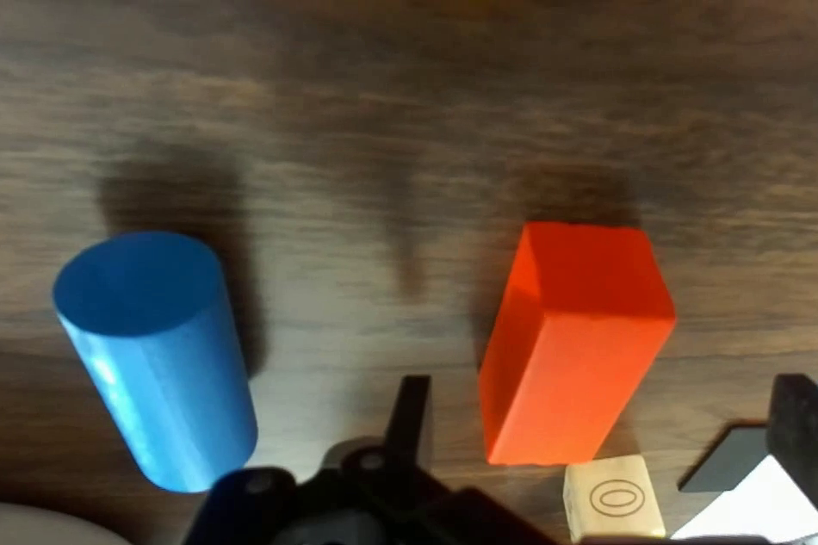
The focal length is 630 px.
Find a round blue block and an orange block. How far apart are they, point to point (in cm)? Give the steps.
Round blue block: at (159, 362), depth ≈ 11.9 cm
Orange block: at (578, 387), depth ≈ 13.9 cm
Difference in the image plane ≈ 8.2 cm
Depth difference = 13.9 - 11.9 = 2.0 cm
Total distance = √(difference in the image plane² + depth difference²) = √(8.2² + 2.0²) = 8.4 cm
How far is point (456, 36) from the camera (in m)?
0.109
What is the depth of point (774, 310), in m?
0.178
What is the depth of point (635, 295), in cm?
12.8
